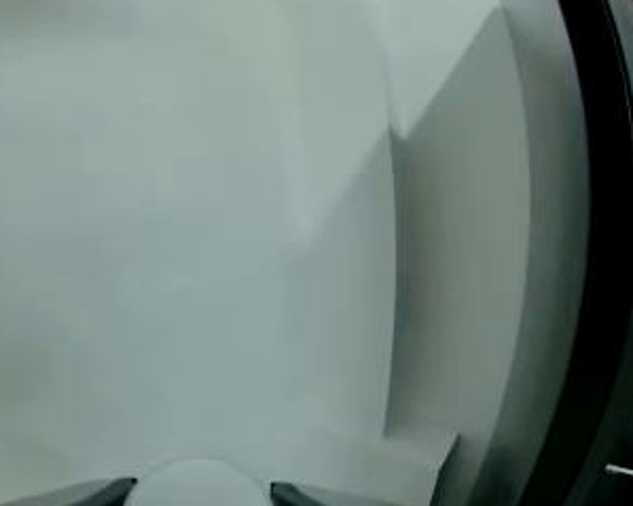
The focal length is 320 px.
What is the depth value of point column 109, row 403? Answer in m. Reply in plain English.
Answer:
It's 0.254 m away.
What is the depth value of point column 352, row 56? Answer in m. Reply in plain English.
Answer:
It's 0.457 m away.
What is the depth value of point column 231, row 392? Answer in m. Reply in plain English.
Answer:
It's 0.401 m away.
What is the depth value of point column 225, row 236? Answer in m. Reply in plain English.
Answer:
It's 0.400 m away.
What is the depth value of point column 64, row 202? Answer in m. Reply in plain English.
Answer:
It's 0.231 m away.
